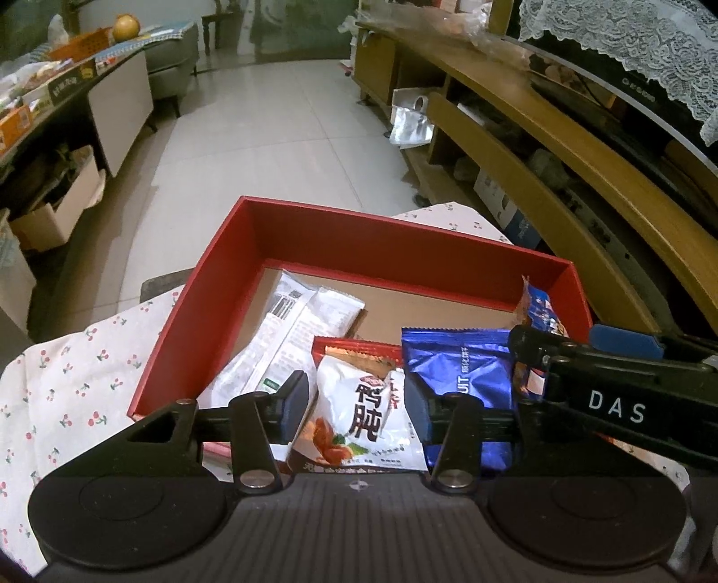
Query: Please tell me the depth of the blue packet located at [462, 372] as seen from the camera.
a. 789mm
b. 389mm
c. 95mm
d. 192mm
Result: d
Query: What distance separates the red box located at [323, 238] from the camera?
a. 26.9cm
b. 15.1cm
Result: a
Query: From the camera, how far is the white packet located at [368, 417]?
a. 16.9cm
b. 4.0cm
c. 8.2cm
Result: a
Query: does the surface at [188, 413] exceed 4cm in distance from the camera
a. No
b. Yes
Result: b
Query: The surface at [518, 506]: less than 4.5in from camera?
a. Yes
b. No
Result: a
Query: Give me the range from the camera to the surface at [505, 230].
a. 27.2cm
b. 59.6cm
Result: b
